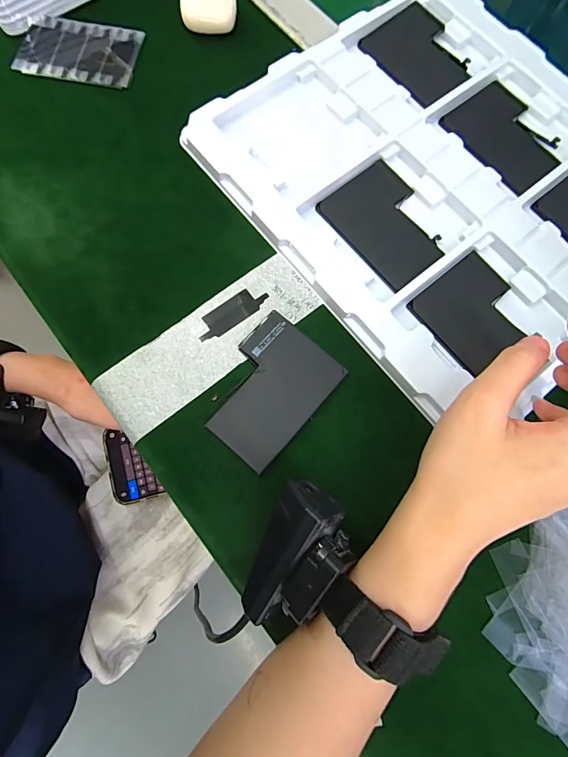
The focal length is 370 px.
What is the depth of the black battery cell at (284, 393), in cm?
24.4
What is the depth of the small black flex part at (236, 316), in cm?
26.1
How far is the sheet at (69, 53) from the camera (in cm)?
31.3
